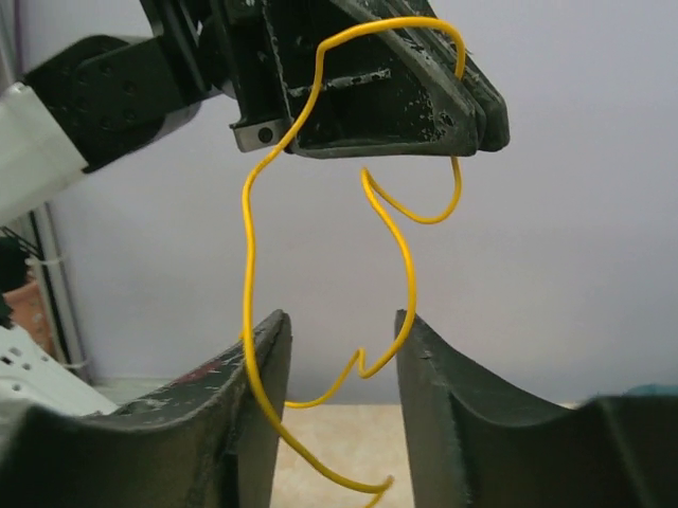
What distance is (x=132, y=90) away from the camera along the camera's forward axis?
241 millimetres

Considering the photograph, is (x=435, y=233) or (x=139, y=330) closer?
(x=435, y=233)

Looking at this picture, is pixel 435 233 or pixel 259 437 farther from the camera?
pixel 435 233

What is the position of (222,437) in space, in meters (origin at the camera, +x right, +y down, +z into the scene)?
(-0.017, 0.027, 0.067)

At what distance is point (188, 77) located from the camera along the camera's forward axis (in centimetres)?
24.4

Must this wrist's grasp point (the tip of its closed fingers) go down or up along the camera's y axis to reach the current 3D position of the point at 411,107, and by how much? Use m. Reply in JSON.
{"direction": "up", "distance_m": 0.067}

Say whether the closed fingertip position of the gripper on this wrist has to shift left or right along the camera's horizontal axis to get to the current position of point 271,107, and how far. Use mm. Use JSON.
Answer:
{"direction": "left", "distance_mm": 27}

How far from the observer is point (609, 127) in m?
0.590

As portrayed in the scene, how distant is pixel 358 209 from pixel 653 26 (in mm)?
428

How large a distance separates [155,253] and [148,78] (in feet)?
1.510

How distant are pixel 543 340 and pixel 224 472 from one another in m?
0.747

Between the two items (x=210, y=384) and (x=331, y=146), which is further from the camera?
(x=331, y=146)

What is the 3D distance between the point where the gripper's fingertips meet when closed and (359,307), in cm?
54.9

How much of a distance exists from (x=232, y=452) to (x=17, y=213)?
0.282 meters

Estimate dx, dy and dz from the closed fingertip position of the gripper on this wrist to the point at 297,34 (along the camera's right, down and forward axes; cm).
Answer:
(-1.6, -9.5, 0.5)

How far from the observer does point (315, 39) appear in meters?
0.153

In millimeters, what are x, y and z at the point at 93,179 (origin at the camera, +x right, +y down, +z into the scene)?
(-322, -98, 613)

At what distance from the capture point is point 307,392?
75.7 cm

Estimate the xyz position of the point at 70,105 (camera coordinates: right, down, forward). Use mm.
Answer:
(-142, -79, 248)

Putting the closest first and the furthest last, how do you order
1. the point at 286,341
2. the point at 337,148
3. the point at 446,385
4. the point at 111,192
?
the point at 446,385, the point at 286,341, the point at 337,148, the point at 111,192

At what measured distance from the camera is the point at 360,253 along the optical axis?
25.95 inches

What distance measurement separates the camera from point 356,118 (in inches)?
6.19

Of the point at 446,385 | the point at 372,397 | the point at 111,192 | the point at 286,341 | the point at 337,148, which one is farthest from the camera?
the point at 372,397

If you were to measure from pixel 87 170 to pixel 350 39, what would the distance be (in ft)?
0.632

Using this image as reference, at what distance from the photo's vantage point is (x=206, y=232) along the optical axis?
64.5 centimetres

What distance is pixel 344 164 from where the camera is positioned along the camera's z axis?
1.988 ft

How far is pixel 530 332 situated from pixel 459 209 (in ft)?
0.807
